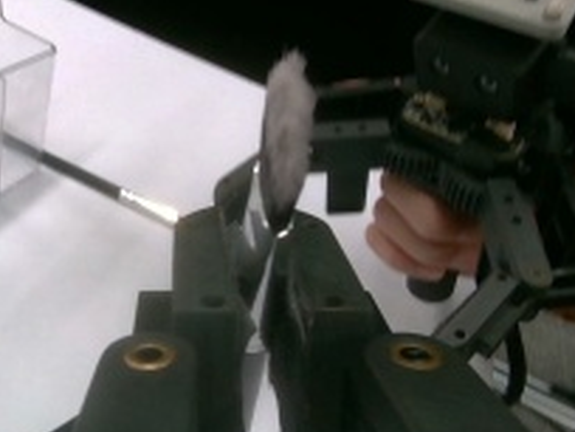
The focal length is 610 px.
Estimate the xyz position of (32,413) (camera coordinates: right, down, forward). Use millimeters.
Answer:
(-110, 86, 250)

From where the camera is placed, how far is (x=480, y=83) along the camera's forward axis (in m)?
0.224

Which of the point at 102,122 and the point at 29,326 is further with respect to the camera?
the point at 102,122

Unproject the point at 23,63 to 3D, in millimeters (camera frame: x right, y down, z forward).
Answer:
(-136, -79, 300)

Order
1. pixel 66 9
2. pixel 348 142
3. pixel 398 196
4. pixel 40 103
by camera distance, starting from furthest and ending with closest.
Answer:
pixel 66 9 → pixel 40 103 → pixel 398 196 → pixel 348 142

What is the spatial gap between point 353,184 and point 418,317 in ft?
0.526

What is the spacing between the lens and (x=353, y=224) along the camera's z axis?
44.7 cm

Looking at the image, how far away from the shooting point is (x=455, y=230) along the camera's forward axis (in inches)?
10.41

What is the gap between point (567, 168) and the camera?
0.791 feet

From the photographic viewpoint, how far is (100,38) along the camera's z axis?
53.4 cm

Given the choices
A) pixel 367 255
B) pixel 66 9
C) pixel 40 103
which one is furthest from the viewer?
pixel 66 9

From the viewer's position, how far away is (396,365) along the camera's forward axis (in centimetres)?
6.9

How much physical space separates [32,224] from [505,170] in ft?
0.803

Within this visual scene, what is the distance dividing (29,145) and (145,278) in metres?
0.106

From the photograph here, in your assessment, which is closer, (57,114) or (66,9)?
(57,114)

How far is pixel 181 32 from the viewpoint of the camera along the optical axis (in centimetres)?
100.5

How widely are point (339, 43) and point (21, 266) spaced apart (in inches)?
27.25

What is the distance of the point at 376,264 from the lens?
421 millimetres

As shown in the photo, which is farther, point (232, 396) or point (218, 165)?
point (218, 165)

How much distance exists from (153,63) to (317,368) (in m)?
0.496

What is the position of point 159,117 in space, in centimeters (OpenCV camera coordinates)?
(-10.0, -7.7, 46.7)

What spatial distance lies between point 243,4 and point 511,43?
30.81 inches

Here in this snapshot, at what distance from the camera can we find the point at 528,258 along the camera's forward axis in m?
0.202
